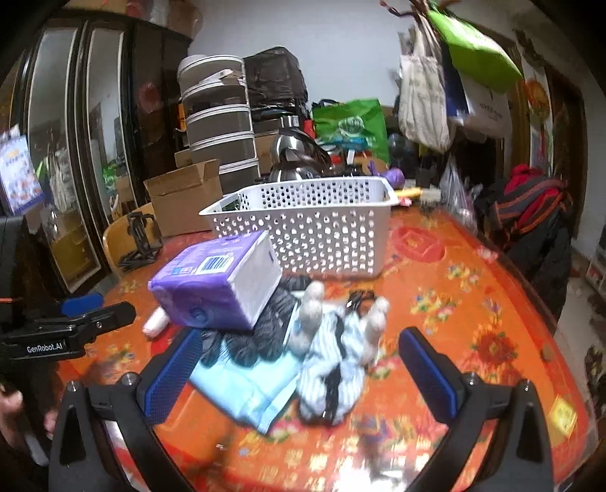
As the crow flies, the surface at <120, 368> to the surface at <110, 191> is 1.929 meters.
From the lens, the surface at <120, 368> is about 0.223 meters away.
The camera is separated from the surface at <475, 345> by 0.198 meters.
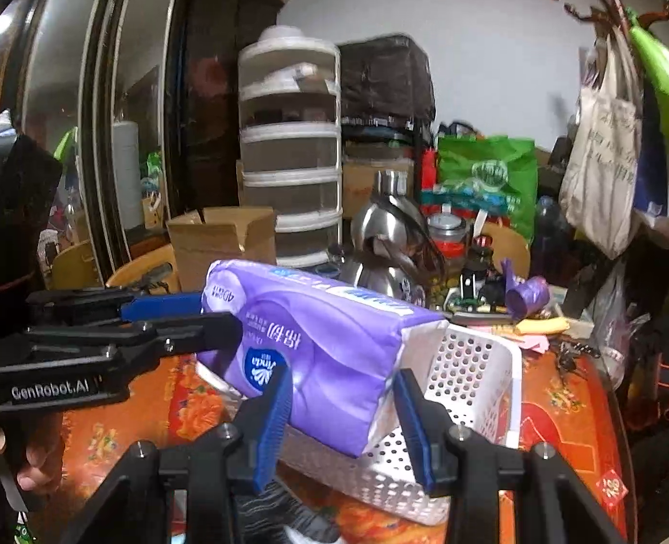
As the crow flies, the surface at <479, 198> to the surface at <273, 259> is 0.712 meters.
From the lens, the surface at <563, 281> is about 0.799 meters away.
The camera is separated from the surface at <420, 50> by 0.834 meters.
